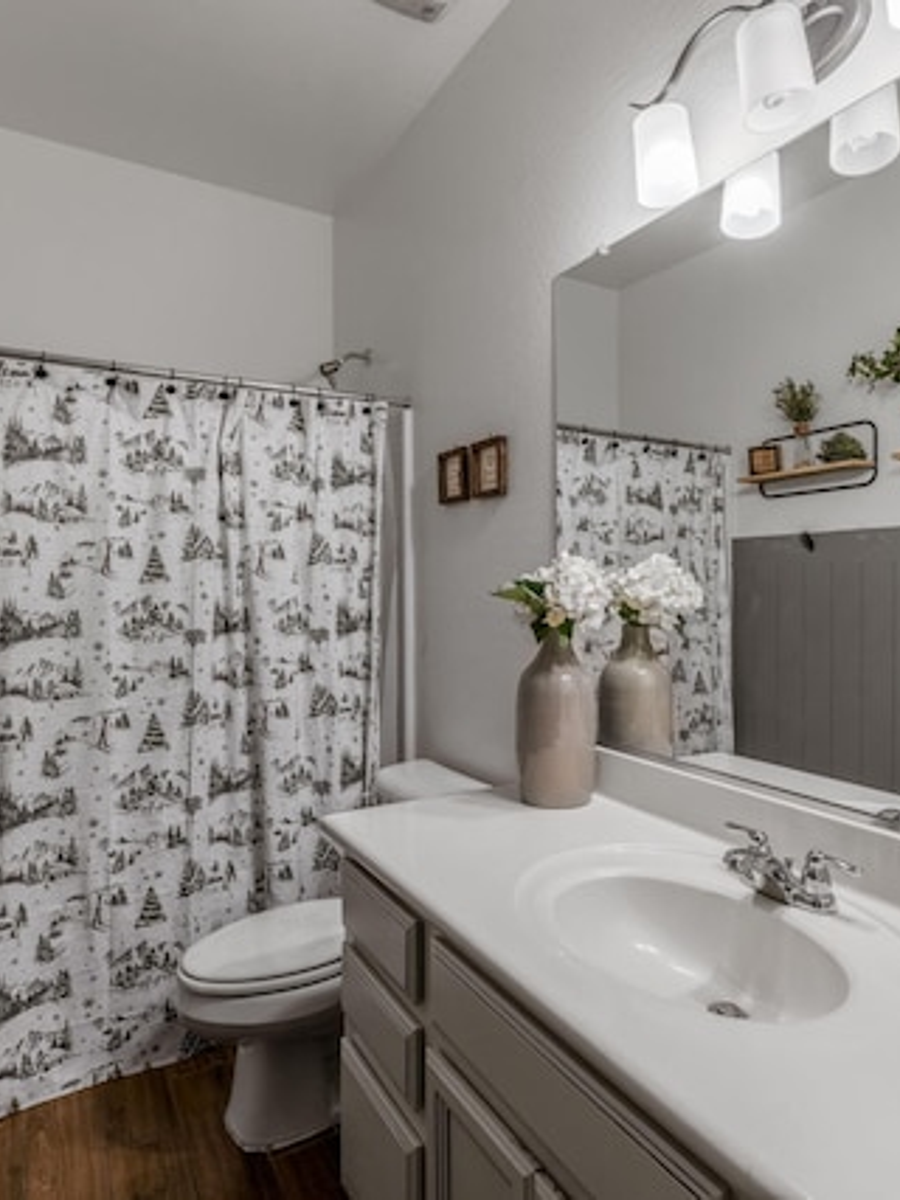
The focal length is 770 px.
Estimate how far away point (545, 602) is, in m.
1.480
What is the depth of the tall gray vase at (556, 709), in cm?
150.8
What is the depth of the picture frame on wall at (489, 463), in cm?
194.8
